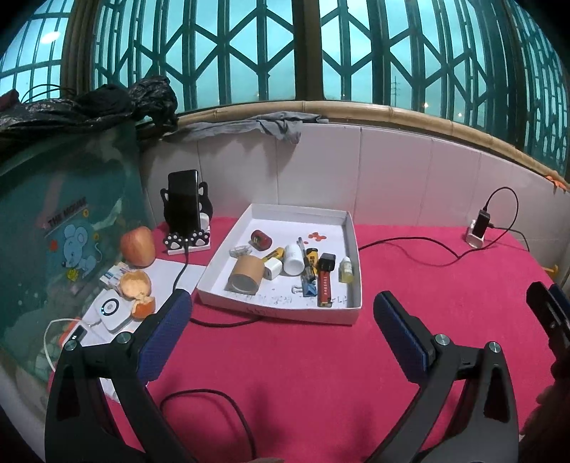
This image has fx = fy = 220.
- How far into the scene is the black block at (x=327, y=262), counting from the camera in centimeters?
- 37.9 centimeters
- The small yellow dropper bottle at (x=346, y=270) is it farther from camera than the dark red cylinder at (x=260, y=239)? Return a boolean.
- false
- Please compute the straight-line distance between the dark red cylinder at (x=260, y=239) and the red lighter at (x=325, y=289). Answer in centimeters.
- 17.3 centimeters
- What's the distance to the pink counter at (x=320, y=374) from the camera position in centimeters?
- 24.0 centimeters
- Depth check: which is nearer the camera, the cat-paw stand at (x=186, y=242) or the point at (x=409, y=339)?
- the point at (x=409, y=339)
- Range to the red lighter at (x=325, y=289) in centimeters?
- 34.7 centimeters
